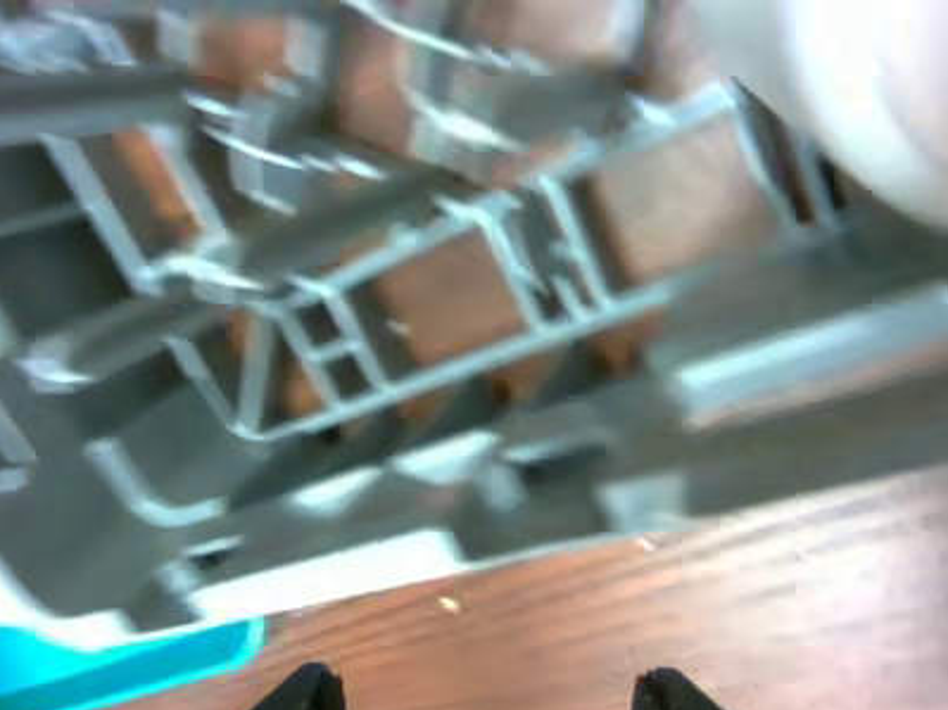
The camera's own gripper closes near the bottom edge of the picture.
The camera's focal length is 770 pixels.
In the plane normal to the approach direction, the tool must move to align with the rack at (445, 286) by 12 mm to the left and 17 mm up.
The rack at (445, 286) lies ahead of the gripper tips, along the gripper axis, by 141 mm.
